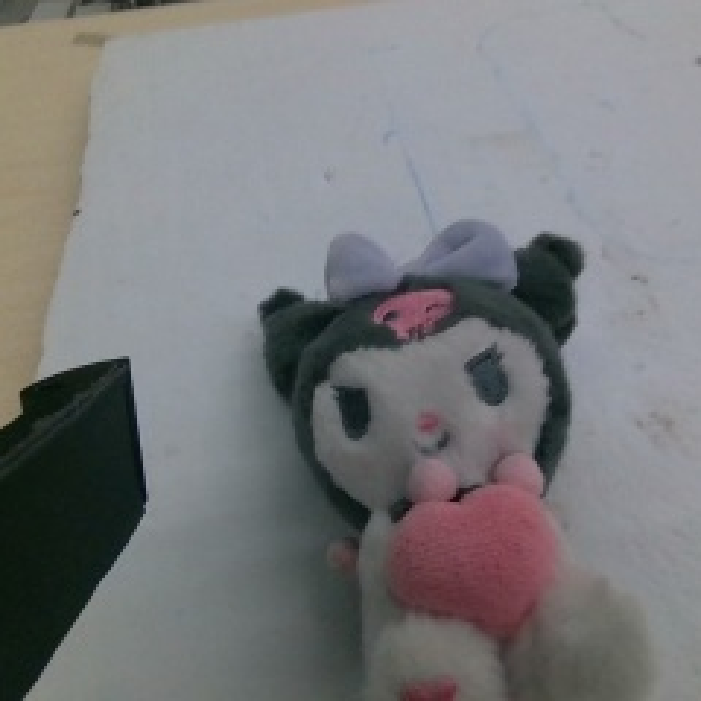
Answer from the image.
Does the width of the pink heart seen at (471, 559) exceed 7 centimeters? Nope
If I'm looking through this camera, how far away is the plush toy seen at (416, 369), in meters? The estimated depth of the plush toy seen at (416, 369) from the camera is 0.128 meters.
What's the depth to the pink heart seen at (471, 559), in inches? The distance between the lens and the pink heart seen at (471, 559) is 4.1 inches.
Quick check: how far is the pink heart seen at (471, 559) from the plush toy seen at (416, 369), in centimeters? The plush toy seen at (416, 369) lies at a distance from the pink heart seen at (471, 559) of about 4.0 centimeters.
